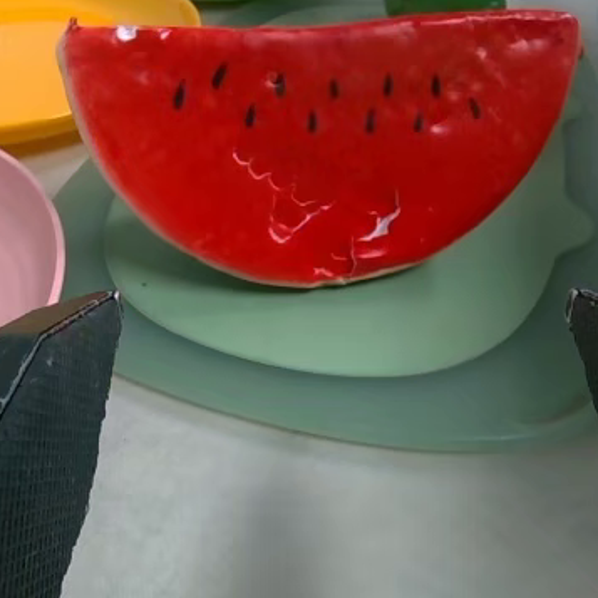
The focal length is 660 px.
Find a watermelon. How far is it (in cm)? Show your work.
Pixel: (304, 156)
Edges: (94, 157), (542, 145)
Size in pixels = √((542 − 94)² + (157 − 145)²) = 448 px
True size ≈ 13.4 cm
Distance = focal length × true size / size in pixels = 660 × 13.4 / 448 = 19.7 cm
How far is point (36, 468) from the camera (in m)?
0.070
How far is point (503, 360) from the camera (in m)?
0.195
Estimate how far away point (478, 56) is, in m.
0.194
